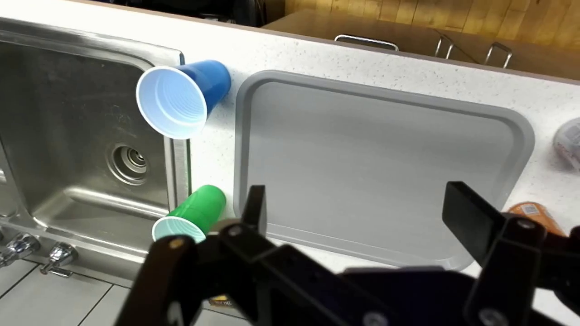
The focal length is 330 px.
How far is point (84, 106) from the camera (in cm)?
70.1
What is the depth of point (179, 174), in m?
0.603
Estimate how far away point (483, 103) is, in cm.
44.0
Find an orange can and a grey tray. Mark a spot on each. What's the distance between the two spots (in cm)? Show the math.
Orange can: at (528, 208), depth ~ 47.9 cm
Grey tray: at (353, 148), depth ~ 50.5 cm
Gap in the image plane ~ 26.3 cm
Depth gap = 50.5 - 47.9 = 2.6 cm
Total distance = sqrt(gap in the image plane**2 + depth gap**2) = sqrt(26.3**2 + 2.6**2) = 26.4 cm
